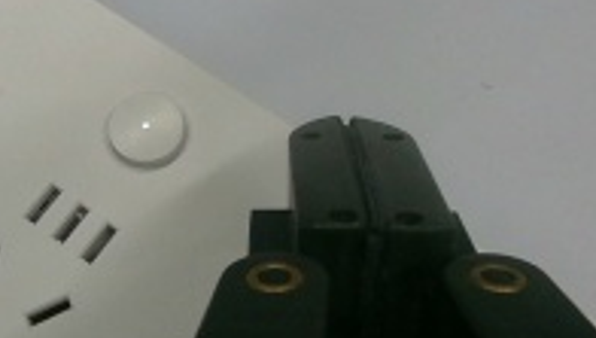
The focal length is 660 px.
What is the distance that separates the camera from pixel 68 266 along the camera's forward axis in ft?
0.378

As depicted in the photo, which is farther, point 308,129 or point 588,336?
point 308,129

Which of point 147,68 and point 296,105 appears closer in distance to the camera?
point 147,68

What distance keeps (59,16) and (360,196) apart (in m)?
0.078

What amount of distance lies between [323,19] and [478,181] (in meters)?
0.057

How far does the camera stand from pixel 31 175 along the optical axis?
0.121 m

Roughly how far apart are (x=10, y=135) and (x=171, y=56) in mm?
34

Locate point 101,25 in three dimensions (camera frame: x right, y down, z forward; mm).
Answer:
(-39, -28, 132)

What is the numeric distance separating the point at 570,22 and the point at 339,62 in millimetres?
64

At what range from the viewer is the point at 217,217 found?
12.0cm

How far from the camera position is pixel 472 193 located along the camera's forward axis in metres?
0.159

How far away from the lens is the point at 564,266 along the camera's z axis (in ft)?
0.504

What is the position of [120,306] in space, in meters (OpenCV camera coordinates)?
(-0.031, 0.024, 0.113)

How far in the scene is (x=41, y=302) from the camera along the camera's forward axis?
0.113 meters

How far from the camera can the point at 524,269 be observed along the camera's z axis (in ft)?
0.258

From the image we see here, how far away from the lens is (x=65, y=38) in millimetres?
131

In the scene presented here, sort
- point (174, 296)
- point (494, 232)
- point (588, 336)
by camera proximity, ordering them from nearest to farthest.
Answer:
point (588, 336)
point (174, 296)
point (494, 232)

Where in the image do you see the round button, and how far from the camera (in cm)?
(150,126), 12.3 cm
